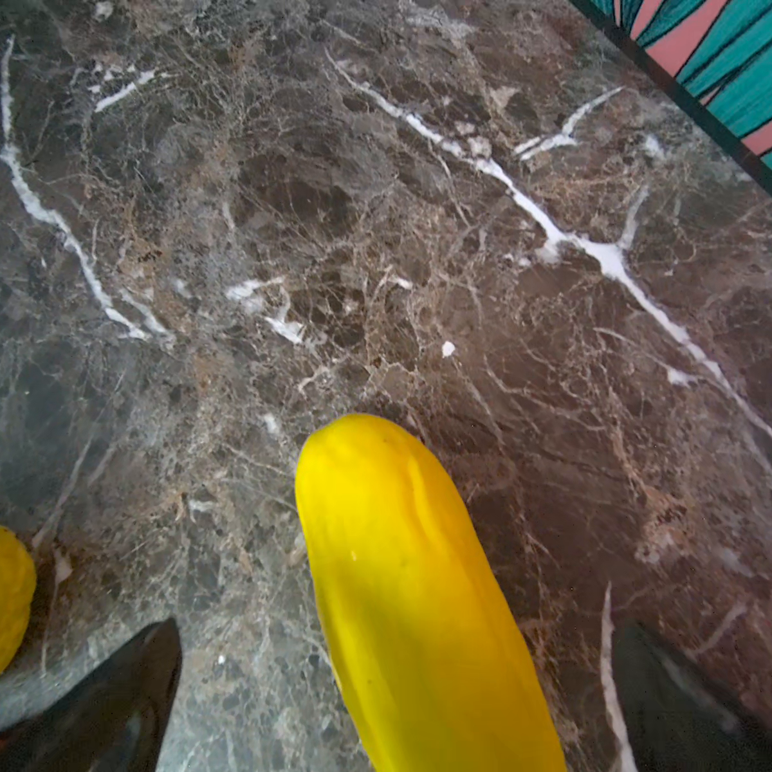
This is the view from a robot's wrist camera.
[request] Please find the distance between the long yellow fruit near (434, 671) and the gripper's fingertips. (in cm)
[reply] 2.2
